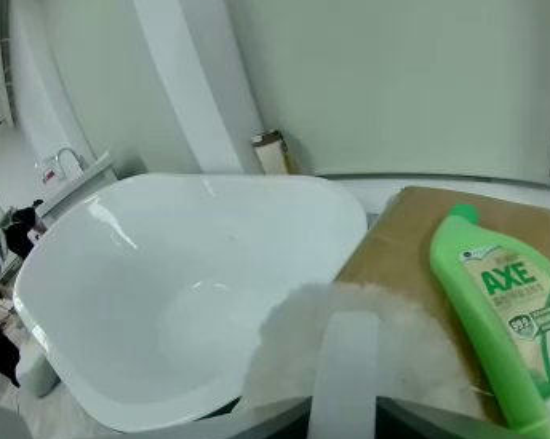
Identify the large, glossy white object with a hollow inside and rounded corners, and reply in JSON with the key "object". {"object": "basin"}
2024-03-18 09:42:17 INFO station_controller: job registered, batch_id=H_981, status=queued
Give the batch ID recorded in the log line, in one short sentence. The batch ID is H_981.
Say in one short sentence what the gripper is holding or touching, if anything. The gripper seems to be holding or touching a fluffy, off-white piece of material.
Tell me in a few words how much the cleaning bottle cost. Can't tell from the photo.
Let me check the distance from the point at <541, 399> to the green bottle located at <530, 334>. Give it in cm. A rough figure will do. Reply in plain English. 4 centimetres
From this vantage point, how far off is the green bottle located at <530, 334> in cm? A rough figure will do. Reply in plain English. 7 centimetres from the camera.
